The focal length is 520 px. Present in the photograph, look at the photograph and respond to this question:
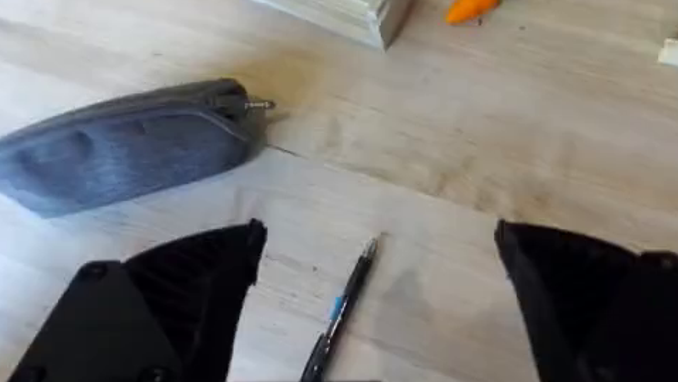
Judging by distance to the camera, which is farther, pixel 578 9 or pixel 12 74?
pixel 12 74

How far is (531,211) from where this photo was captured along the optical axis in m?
0.430

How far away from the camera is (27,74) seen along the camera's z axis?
57.4 centimetres

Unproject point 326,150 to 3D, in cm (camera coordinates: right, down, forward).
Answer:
(-1.1, -3.7, 48.3)

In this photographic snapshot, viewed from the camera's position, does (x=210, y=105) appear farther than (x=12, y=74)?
No

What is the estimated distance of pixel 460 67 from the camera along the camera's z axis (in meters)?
0.477

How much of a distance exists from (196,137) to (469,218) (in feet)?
0.794

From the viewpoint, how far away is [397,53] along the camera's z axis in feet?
1.619

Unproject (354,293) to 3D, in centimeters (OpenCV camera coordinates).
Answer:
(1.4, 8.8, 44.1)

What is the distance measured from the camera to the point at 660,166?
416mm

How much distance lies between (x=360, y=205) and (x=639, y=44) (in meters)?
0.289

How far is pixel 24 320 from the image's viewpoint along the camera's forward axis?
1.658 feet

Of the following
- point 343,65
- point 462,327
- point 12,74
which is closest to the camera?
point 462,327

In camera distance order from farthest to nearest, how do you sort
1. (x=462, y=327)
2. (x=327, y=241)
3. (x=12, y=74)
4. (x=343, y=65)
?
(x=12, y=74), (x=343, y=65), (x=327, y=241), (x=462, y=327)

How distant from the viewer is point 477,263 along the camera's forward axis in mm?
429

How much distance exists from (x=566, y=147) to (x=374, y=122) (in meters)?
0.172

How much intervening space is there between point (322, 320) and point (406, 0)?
306 millimetres

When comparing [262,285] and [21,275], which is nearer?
[262,285]

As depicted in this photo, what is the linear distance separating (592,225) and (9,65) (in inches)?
23.97

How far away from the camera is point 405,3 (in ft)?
1.603

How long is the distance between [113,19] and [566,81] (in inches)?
18.31

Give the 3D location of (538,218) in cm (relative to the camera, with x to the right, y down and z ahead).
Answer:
(16.9, 2.3, 42.7)

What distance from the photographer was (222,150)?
1.510 feet
